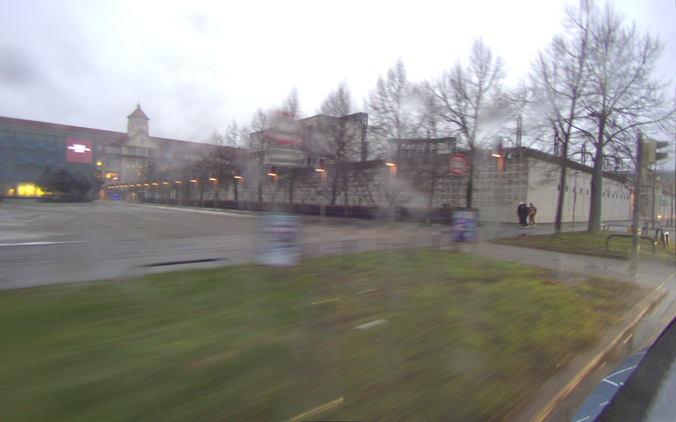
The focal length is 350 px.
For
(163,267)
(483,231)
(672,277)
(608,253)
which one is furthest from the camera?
(483,231)

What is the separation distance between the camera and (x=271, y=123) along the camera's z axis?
570 centimetres

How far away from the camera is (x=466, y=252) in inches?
385

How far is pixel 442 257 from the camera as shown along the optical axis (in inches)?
351

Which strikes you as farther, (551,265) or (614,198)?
(614,198)

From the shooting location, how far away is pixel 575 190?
120 feet

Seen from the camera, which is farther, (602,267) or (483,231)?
(483,231)

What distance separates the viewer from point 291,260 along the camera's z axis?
7.72m

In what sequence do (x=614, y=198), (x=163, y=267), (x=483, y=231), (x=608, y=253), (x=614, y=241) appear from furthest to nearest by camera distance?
(x=614, y=198) → (x=483, y=231) → (x=614, y=241) → (x=608, y=253) → (x=163, y=267)

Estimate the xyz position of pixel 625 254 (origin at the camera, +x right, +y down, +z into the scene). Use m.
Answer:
(8.75, 1.38, 10.48)

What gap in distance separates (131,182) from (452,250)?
72122 mm

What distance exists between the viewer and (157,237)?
36.3ft

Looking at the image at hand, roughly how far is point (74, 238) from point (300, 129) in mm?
8448

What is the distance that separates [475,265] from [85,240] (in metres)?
10.5

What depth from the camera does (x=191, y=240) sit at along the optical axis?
1065 centimetres

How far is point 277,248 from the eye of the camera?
1002cm

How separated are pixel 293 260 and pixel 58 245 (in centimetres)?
625

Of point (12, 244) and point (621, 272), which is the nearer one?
point (621, 272)

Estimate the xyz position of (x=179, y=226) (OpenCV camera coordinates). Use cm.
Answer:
(-690, 83, 1563)

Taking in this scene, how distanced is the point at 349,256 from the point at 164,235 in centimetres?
674

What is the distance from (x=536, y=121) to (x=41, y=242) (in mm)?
19388

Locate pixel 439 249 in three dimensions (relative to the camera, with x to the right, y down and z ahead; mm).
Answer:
(3075, 1187, 10150)

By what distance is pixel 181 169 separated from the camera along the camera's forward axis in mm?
56055
